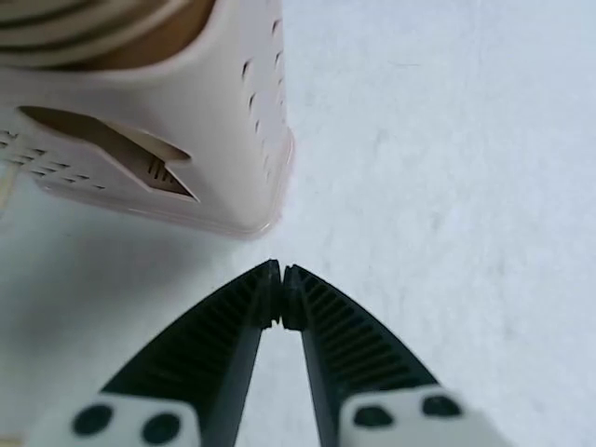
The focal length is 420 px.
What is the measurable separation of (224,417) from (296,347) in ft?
0.452

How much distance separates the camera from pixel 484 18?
26.3cm

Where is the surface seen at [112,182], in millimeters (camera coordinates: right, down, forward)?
(-85, -18, 184)

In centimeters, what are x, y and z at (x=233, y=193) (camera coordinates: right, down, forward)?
(-3.0, -1.3, 17.4)

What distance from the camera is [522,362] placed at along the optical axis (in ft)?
0.706

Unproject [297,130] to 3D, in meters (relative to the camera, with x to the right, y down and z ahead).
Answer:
(-0.006, -0.055, 0.248)

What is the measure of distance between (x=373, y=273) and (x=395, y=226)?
29 millimetres

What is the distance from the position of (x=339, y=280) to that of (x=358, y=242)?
0.94 inches

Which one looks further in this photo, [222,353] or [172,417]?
[222,353]

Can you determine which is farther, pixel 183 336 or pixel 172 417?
pixel 183 336

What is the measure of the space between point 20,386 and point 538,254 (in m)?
0.283

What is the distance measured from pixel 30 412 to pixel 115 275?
80 millimetres

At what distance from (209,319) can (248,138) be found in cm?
6.5

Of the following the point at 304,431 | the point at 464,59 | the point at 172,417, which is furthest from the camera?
the point at 464,59

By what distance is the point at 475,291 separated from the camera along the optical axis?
0.224 metres

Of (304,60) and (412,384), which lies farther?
(304,60)

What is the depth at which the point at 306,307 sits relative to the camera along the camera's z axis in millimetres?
115

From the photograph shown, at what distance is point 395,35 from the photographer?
0.857ft

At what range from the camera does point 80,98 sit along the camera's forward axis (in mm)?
95

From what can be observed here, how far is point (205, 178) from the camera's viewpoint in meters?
0.149

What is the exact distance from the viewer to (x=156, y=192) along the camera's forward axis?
7.24 inches

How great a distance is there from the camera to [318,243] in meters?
0.232

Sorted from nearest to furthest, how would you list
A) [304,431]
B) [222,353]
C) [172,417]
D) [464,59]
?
[172,417] → [222,353] → [304,431] → [464,59]
